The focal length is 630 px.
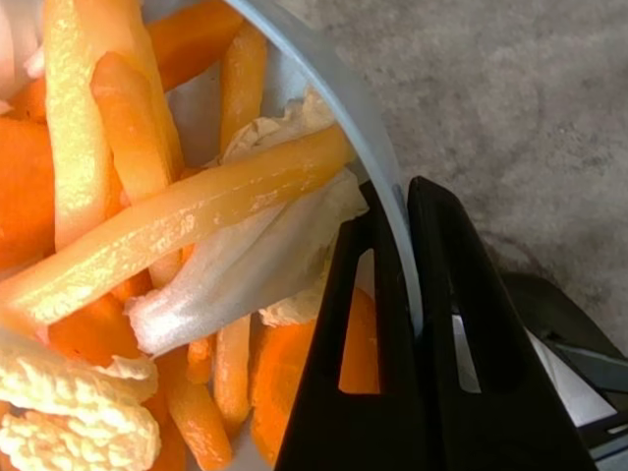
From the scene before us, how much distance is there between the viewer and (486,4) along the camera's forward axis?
0.668 meters

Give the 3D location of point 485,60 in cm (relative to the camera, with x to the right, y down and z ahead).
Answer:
(19.3, -19.6, 69.3)

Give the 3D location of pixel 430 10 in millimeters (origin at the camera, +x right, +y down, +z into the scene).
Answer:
(129, -247, 679)

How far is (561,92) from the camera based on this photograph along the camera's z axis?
685mm

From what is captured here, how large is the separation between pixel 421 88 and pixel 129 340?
0.658 metres

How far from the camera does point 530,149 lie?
2.360 feet

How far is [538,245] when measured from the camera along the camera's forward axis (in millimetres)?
761

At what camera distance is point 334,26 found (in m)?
0.710

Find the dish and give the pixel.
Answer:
[320, 73]

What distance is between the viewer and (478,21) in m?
0.677

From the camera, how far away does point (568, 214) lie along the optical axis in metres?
0.737

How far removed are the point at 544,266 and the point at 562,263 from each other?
22mm

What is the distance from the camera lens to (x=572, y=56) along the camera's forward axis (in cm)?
66.8

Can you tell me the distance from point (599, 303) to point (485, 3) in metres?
0.392
